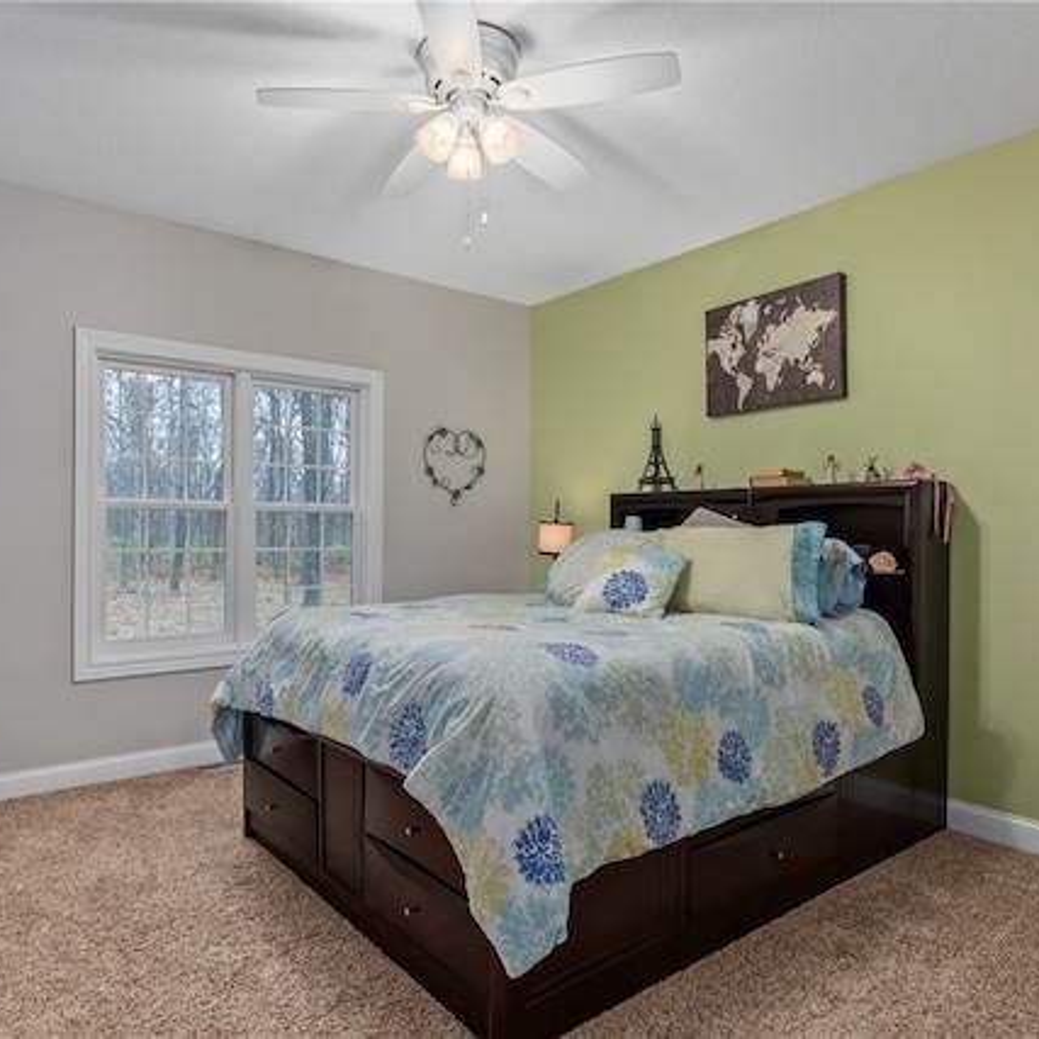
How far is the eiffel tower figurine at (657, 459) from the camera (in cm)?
409.0
